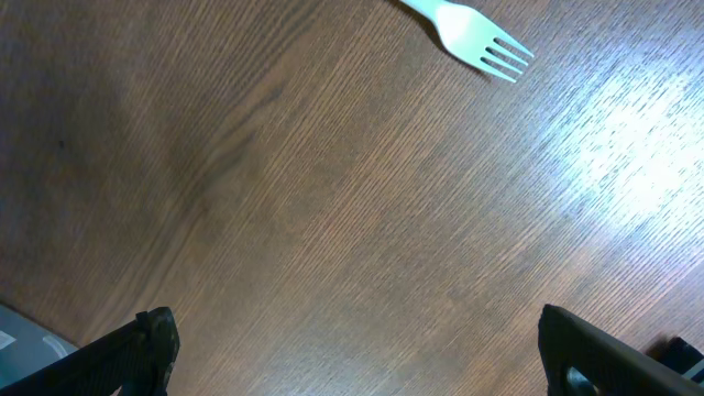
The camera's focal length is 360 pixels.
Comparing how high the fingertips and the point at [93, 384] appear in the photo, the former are higher.
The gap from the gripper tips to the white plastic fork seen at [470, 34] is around 181 mm.
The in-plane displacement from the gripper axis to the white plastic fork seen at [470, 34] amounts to 68 mm to the right and 71 mm up.
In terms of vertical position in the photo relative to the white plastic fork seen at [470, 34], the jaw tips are further down.
